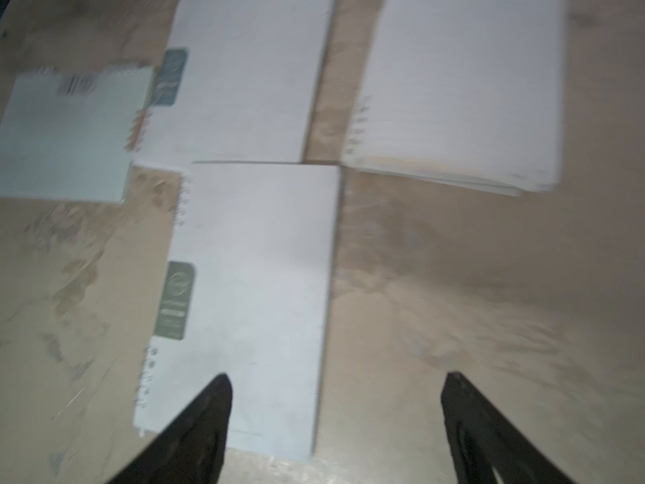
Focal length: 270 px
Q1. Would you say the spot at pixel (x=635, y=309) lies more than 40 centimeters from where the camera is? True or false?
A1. False.

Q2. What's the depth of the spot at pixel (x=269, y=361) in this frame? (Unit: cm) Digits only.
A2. 22.6

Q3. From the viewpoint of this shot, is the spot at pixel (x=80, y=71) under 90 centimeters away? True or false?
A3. True.

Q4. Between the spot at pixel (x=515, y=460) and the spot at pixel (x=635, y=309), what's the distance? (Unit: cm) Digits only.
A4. 20.2

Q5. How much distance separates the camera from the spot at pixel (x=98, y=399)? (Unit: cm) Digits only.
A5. 26.0

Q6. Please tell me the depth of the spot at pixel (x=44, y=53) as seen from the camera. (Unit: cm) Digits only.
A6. 38.1

